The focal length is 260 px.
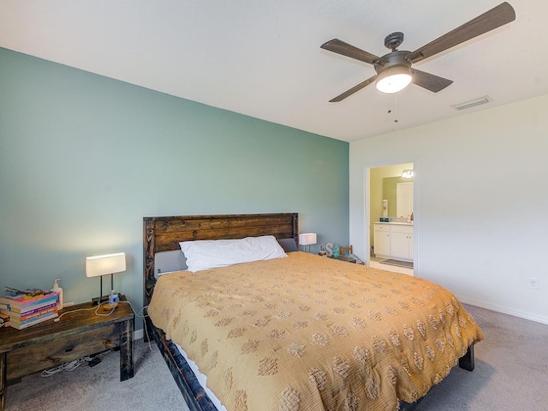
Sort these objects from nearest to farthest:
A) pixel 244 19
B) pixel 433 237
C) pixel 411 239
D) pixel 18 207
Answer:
pixel 244 19
pixel 18 207
pixel 433 237
pixel 411 239

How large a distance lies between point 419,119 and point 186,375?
13.2ft

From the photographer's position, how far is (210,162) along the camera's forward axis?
10.5 feet

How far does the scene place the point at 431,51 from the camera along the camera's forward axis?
5.17ft

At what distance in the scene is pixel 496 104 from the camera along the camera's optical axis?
3063mm

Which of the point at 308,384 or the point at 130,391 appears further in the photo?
the point at 130,391

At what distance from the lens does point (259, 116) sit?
11.8 feet

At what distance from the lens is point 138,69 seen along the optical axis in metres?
2.37

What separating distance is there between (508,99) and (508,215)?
138 cm

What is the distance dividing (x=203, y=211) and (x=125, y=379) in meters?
1.73

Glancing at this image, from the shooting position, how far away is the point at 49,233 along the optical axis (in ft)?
7.39

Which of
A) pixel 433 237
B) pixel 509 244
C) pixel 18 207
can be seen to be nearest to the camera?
pixel 18 207

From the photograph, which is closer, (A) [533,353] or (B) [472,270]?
(A) [533,353]

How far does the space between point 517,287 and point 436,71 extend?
2.75 meters

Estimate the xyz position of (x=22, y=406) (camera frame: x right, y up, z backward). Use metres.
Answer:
(-1.68, -1.35, -1.74)

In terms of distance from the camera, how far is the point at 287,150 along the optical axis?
13.1 ft

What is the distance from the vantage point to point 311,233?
420cm

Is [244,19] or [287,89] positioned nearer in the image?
[244,19]

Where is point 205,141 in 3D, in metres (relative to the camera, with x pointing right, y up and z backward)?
(-0.83, 0.79, -3.17)

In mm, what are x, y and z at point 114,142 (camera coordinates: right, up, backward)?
(-1577, 622, -2555)

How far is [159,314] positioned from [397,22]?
283 centimetres

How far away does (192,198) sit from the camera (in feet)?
10.1

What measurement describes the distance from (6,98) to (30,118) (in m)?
0.19
